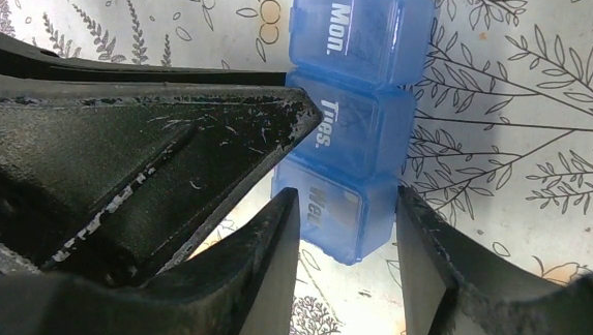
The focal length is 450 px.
How far off is point (356, 260) from whoever took this picture?
Answer:
It's about 0.144 meters away.
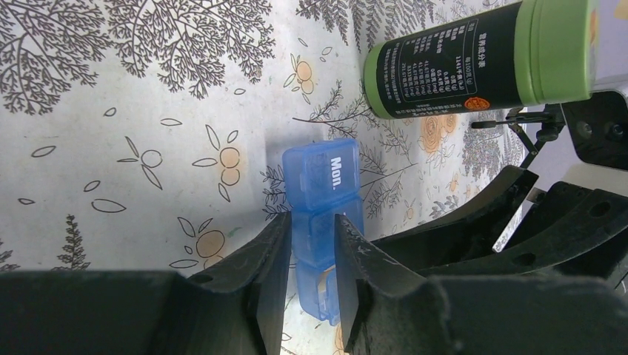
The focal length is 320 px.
How far off is point (48, 255) from whoever took this picture?
Answer:
It's about 0.094 meters away.
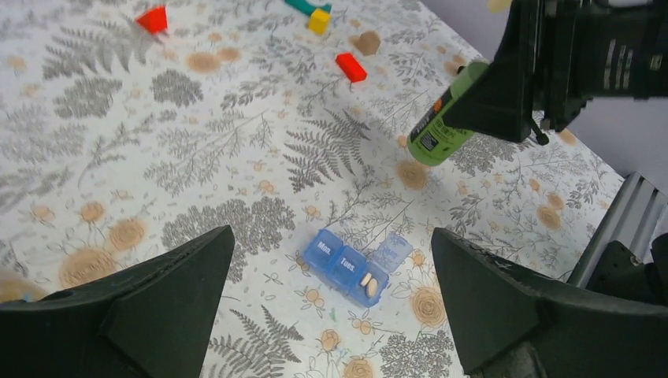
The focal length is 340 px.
How far off is point (569, 166) from whoever took this picture?
Answer:
It's about 0.571 meters away.
